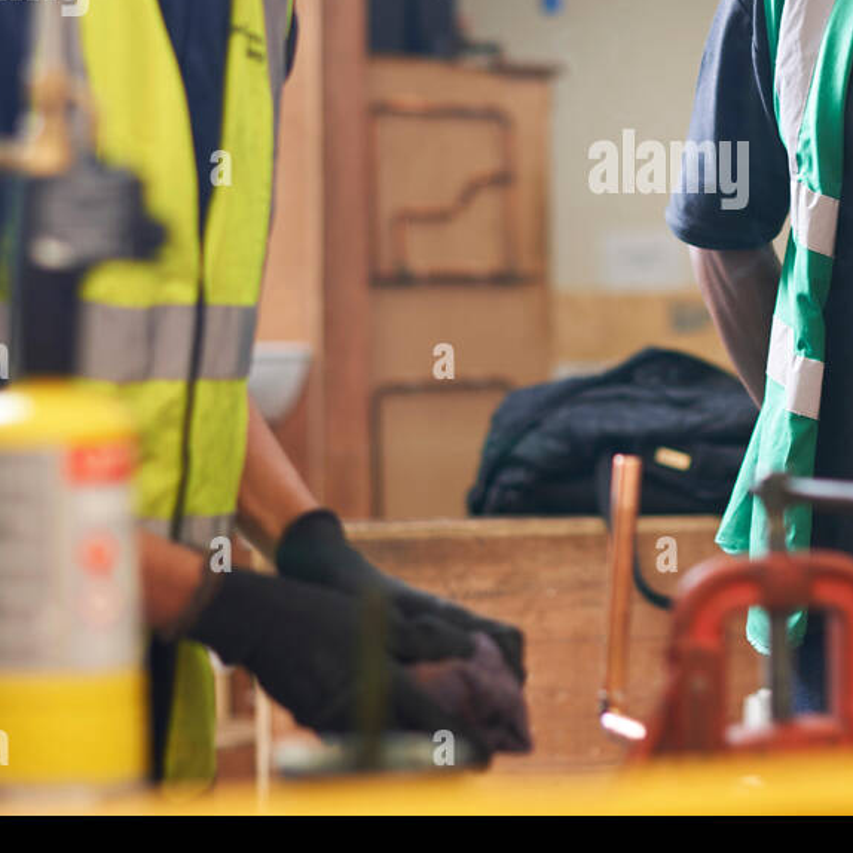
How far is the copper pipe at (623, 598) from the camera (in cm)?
178.3
